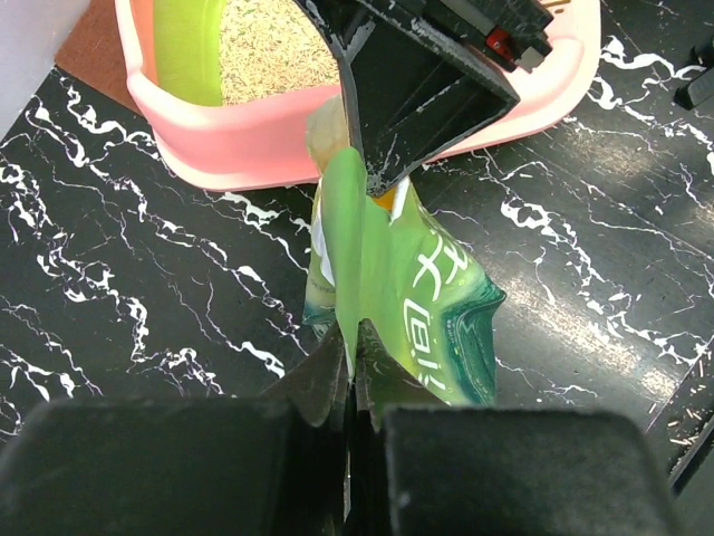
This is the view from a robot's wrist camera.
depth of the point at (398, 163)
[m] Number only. 0.190
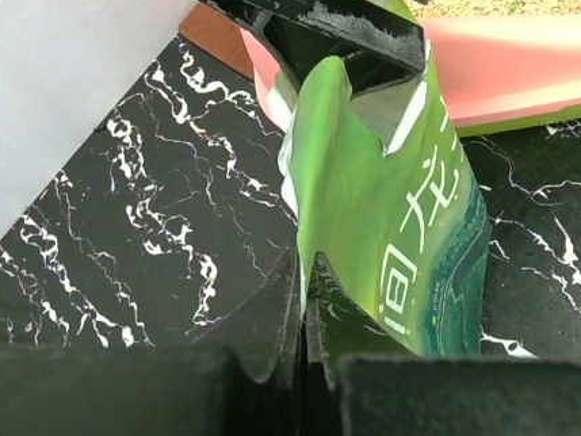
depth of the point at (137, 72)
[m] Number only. 0.634
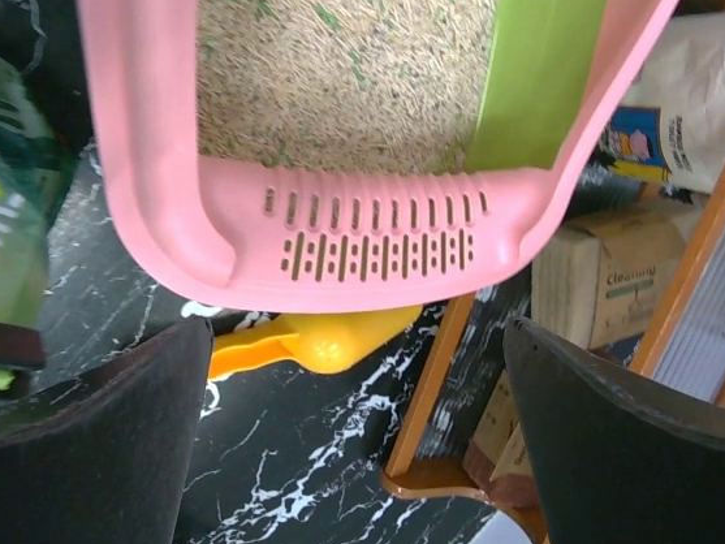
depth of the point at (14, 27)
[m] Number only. 0.252
